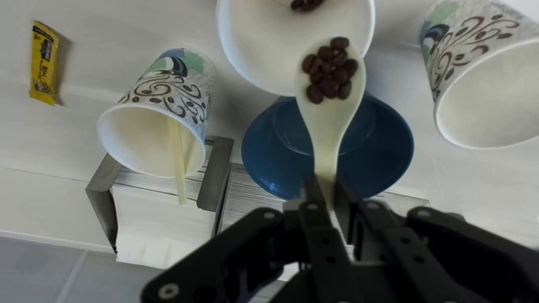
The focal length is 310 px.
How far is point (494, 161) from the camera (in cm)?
40.1
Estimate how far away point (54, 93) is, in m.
0.365
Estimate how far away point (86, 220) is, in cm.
45.3
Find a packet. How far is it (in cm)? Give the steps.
Location: (43, 62)
Endpoints: (30, 62), (56, 63)
Size in the image = sqrt((56 - 30)**2 + (63 - 62)**2) = 26 px
Real size ~ 2.9 cm
Depth = focal length * real size / size in the image = 310 * 2.9 / 26 = 34.6 cm
